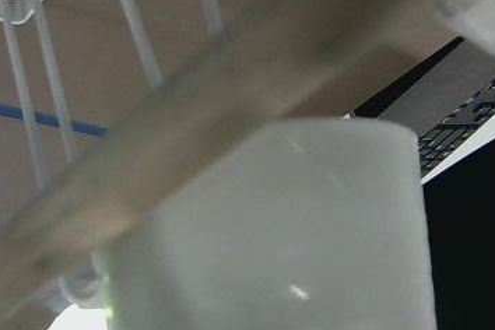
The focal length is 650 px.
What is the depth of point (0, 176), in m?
0.42
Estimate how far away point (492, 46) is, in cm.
11.6
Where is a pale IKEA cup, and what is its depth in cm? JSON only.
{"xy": [269, 297], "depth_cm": 9.5}
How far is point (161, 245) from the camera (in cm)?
10.1
